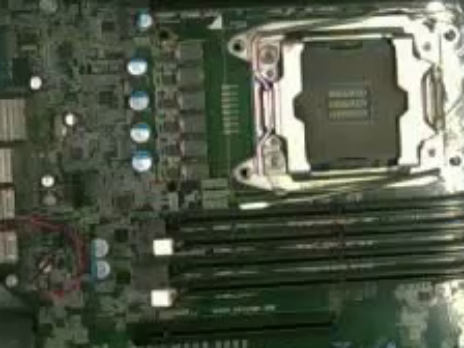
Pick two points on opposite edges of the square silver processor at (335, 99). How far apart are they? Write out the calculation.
Real size: about 8.5 cm
Edge pixels: (253, 104), (446, 94)
Size in pixels = sqrt((446 - 253)^2 + (104 - 94)^2) = 193 px
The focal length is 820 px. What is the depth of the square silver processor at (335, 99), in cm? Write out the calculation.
Depth = focal length * real size / size in pixels = 820 * 8.5 / 193 = 36.1 cm
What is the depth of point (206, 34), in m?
0.36
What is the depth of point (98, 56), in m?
0.36
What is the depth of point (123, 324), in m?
0.36
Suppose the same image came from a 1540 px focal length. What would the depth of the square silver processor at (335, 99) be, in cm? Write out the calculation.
Depth = focal length * real size / size in pixels = 1540 * 8.5 / 193 = 67.8 cm
